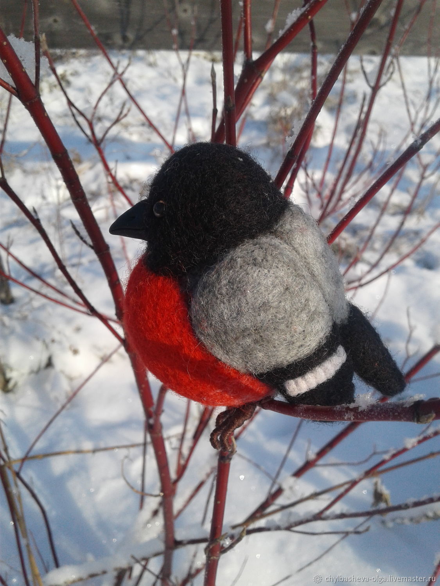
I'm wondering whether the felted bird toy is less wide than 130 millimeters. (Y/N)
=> Y
